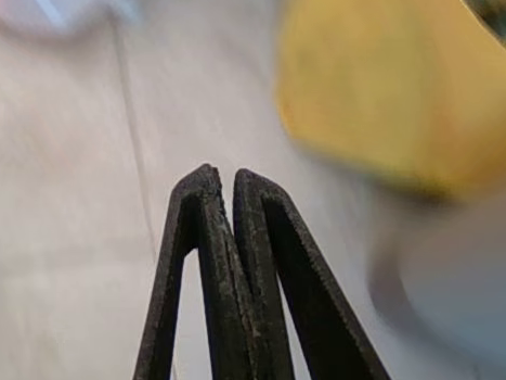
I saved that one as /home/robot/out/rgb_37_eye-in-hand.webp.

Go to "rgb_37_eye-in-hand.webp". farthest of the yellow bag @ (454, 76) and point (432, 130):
point (432, 130)
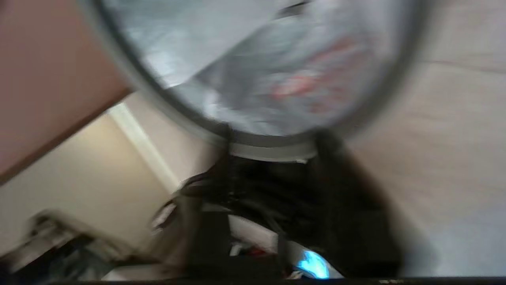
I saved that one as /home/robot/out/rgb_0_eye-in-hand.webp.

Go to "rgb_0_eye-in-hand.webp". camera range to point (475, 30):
313 mm
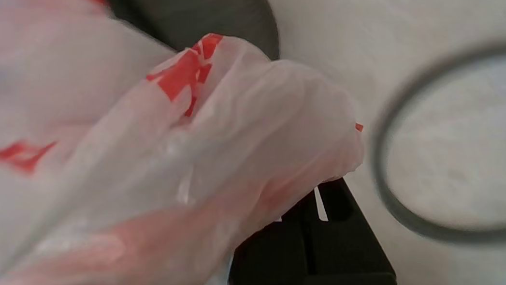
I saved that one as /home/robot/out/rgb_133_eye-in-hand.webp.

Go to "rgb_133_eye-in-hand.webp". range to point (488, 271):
412 mm
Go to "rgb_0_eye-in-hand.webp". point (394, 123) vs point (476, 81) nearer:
point (476, 81)
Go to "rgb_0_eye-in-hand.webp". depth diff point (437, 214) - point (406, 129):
99 mm
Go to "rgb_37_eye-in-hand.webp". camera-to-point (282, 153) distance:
741 mm
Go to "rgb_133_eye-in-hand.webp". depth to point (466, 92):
302 mm
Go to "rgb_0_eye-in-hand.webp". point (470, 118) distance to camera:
385 mm
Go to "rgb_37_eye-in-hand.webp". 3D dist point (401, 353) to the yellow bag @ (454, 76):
318 mm
